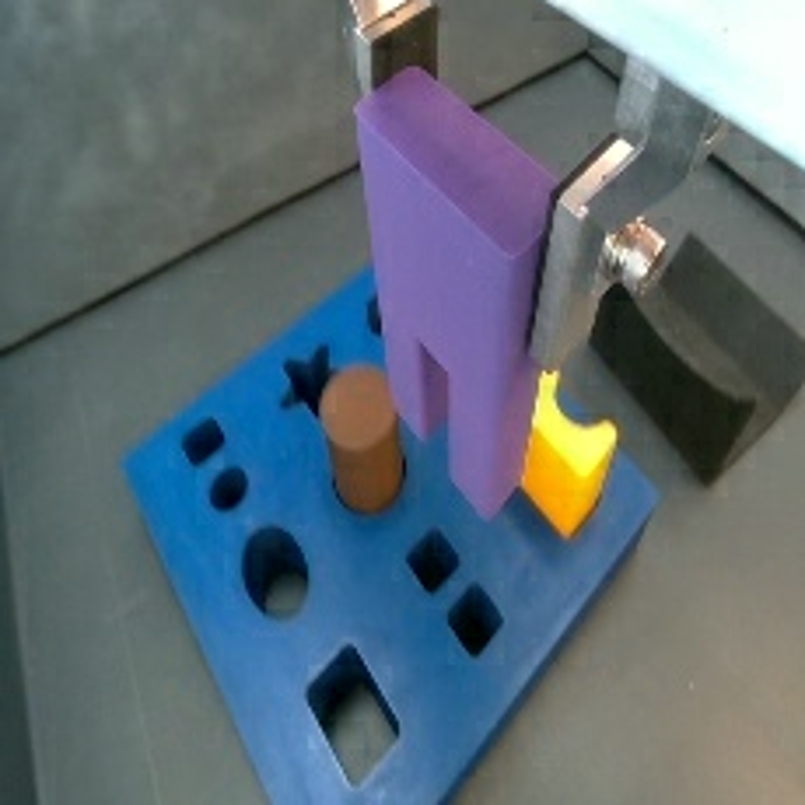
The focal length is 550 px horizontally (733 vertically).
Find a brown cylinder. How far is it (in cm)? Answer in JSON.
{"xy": [358, 421], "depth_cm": 28.2}
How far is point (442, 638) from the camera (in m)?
0.279
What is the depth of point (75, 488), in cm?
37.8
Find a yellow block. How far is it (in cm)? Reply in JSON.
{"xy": [568, 463], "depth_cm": 27.1}
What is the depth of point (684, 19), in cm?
6.6
